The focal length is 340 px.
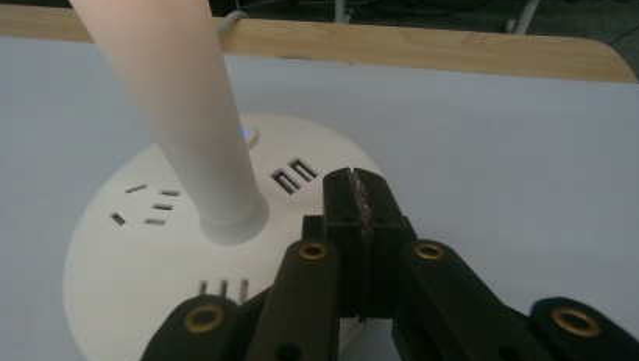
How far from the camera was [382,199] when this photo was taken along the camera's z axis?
0.089m

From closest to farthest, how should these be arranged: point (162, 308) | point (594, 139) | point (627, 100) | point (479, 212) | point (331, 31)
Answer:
1. point (162, 308)
2. point (479, 212)
3. point (594, 139)
4. point (627, 100)
5. point (331, 31)

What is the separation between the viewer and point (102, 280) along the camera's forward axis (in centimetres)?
10.7

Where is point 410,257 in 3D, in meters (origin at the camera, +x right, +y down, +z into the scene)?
(0.019, 0.016, 0.071)

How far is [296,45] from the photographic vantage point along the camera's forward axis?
299 millimetres

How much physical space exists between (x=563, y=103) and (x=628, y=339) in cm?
19.9

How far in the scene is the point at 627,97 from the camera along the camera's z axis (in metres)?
0.209

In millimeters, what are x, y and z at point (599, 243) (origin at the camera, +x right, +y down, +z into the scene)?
(121, 27, 147)

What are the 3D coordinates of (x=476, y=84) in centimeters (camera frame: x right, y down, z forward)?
(10.2, -6.2, 22.0)

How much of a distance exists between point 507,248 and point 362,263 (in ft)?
0.327

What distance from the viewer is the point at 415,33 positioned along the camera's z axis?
0.309 meters

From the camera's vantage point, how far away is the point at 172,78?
0.067 meters

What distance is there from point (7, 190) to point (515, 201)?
25.5 centimetres

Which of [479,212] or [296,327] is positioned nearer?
[296,327]

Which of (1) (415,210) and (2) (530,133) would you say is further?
(2) (530,133)

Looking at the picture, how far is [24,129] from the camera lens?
7.99 inches

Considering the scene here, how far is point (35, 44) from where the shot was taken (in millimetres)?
271

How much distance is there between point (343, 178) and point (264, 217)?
0.033 meters

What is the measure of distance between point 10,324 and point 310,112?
16.7cm

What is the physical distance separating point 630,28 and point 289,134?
228.9 centimetres

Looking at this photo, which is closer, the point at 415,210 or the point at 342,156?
the point at 342,156

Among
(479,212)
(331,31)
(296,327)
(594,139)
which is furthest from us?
(331,31)

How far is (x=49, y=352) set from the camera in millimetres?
121
